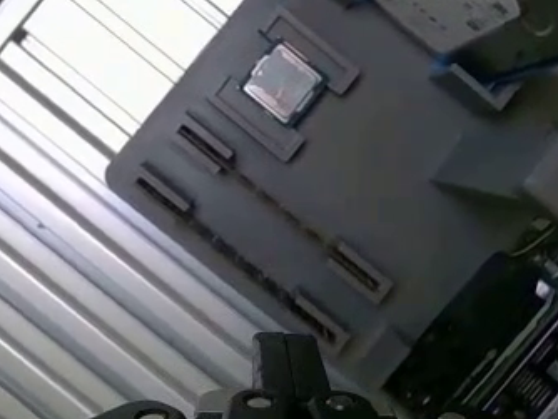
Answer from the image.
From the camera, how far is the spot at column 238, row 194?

approximately 366mm

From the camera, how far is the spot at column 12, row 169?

approximately 364mm

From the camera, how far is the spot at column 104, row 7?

approximately 359mm

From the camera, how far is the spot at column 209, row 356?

approximately 383mm

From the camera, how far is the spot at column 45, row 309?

approximately 374mm

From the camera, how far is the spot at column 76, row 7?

approximately 356mm

